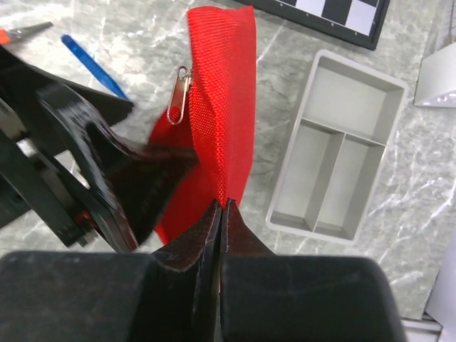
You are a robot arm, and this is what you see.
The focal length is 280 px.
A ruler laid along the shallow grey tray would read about 9.2 inches.
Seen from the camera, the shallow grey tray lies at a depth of 15.6 inches.
